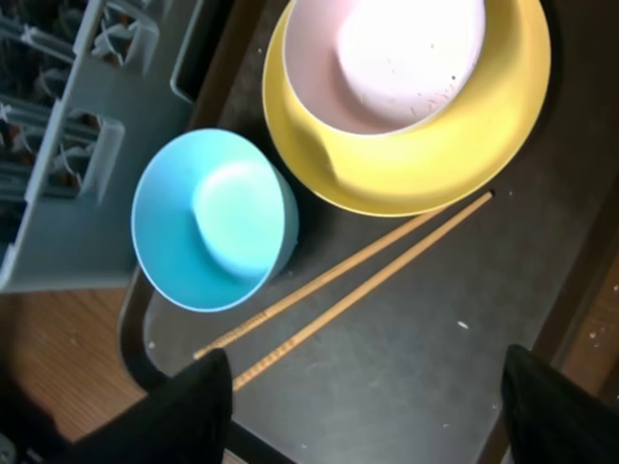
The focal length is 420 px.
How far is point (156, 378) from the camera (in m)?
0.34
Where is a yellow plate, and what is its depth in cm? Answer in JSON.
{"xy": [401, 174], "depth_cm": 27.9}
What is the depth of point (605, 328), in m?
0.24
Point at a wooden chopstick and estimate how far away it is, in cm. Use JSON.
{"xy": [444, 230], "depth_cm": 27.2}
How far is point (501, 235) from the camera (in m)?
0.26
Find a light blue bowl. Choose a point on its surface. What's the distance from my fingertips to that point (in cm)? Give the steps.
Where the fingertips would meet: at (357, 383), depth ≈ 9.5 cm
Light blue bowl: at (214, 218), depth ≈ 32.4 cm
Forward = object depth - fingertip depth = 32.4 - 9.5 = 22.9 cm
Right of the fingertips ≈ -11.1 cm
Down from the fingertips ≈ -4.4 cm
Total distance = √(forward² + right² + down²) = √(22.9² + (-11.1)² + (-4.4)²) = 25.8 cm
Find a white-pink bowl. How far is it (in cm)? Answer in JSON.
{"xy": [381, 53], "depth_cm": 28.2}
